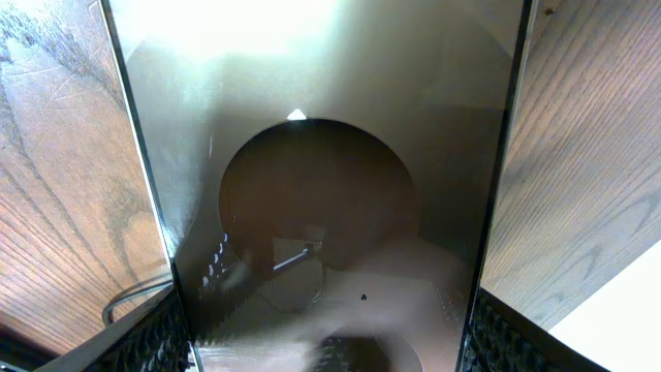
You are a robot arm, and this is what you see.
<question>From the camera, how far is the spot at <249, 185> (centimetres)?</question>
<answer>8.2</answer>
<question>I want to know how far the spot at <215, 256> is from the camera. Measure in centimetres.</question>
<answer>8.7</answer>
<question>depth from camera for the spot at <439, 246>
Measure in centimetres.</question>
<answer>8.5</answer>
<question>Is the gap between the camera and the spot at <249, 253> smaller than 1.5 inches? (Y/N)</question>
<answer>N</answer>
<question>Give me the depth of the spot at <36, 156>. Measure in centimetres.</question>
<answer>17.8</answer>
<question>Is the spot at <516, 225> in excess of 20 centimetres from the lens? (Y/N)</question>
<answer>Y</answer>
